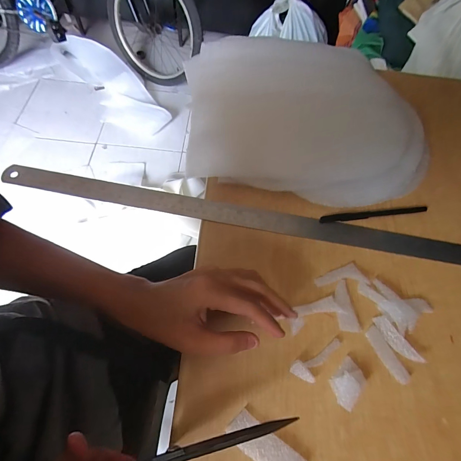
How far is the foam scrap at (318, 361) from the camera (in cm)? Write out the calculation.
Endpoints: (335, 337), (305, 381)
True size ≈ 5.4 cm
Size in the image = sqrt((335 - 305)^2 + (381 - 337)^2) = 53 px
Focal length ≈ 290 px
Distance = focal length * true size / size in the image = 290 * 5.4 / 53 = 29.5 cm
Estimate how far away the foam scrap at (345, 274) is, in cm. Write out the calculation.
Endpoints: (314, 281), (367, 278)
True size ≈ 6.2 cm
Size in the image = sqrt((367 - 314)^2 + (281 - 278)^2) = 53 px
Distance = focal length * true size / size in the image = 290 * 6.2 / 53 = 33.9 cm
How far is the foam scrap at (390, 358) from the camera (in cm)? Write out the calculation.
Endpoints: (368, 328), (406, 383)
True size ≈ 7.0 cm
Size in the image = sqrt((406 - 368)^2 + (383 - 328)^2) = 67 px
Distance = focal length * true size / size in the image = 290 * 7.0 / 67 = 30.3 cm
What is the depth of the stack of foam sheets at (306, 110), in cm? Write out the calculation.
Endpoints: (190, 116), (428, 146)
True size ≈ 35.1 cm
Size in the image = sqrt((428 - 190)^2 + (146 - 116)^2) = 240 px
Distance = focal length * true size / size in the image = 290 * 35.1 / 240 = 42.4 cm
